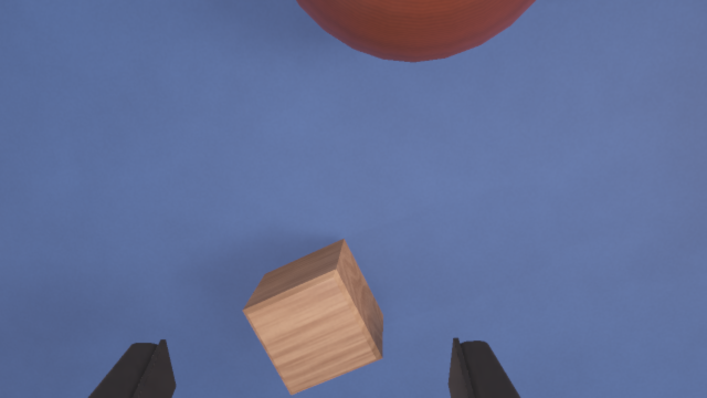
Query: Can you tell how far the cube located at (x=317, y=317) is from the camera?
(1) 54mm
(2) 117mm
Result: 2
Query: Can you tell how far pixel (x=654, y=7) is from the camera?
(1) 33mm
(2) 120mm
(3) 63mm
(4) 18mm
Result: 2
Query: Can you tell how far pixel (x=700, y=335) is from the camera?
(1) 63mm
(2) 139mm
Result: 2
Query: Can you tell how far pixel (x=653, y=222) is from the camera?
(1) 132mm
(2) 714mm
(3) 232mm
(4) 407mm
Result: 1
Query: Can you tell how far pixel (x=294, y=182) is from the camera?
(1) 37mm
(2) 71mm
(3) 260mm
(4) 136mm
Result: 4
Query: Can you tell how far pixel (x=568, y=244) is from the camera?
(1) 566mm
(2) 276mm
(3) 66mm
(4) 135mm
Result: 4
